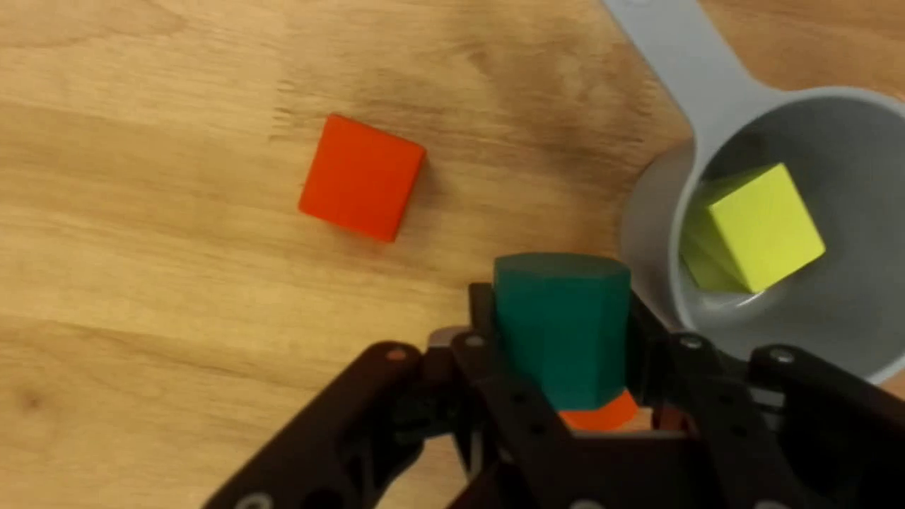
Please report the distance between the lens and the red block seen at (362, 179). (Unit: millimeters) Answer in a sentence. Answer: Seen from the camera, the red block seen at (362, 179) lies at a depth of 163mm.
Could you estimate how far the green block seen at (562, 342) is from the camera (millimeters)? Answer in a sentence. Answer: The green block seen at (562, 342) appears at a camera distance of 135mm.
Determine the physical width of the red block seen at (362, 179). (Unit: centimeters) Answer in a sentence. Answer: The real width of the red block seen at (362, 179) is roughly 3.2cm.
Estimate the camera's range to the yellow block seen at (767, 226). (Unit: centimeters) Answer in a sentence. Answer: Measured from the camera, the yellow block seen at (767, 226) is 16.7cm away.
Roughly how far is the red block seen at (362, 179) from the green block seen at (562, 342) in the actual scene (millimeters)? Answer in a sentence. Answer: The 3D distance between the red block seen at (362, 179) and the green block seen at (562, 342) comes to 79mm.
